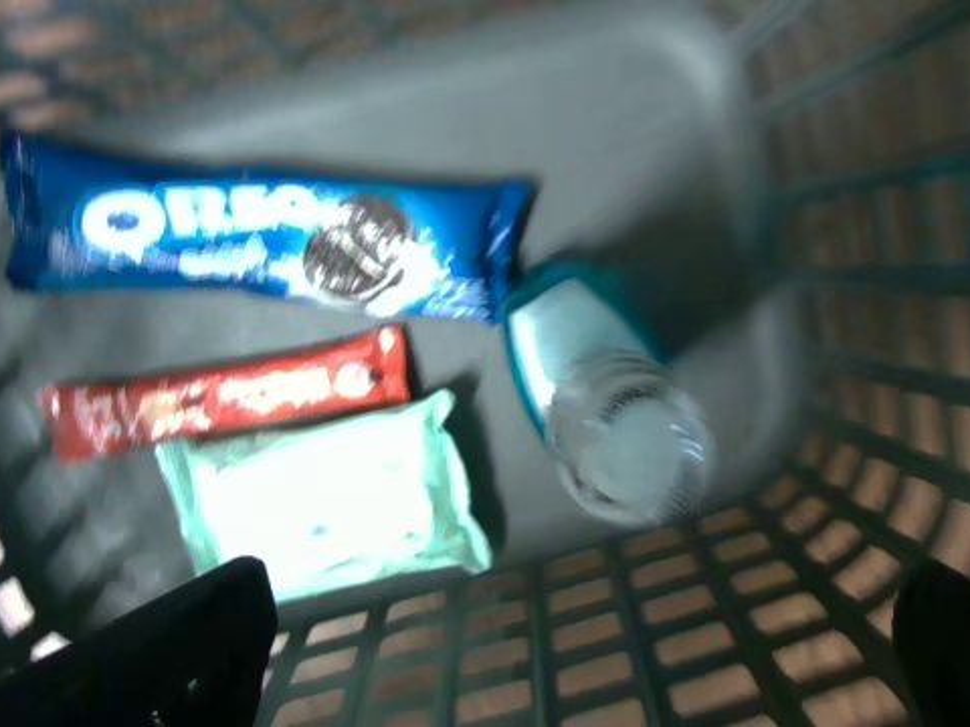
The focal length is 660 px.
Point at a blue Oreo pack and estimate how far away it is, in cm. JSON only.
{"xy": [389, 249], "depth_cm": 26.5}
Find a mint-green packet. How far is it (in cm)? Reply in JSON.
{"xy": [330, 497], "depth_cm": 27.6}
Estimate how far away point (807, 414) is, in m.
0.30
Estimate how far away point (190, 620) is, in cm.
7.7
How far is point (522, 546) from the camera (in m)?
0.31
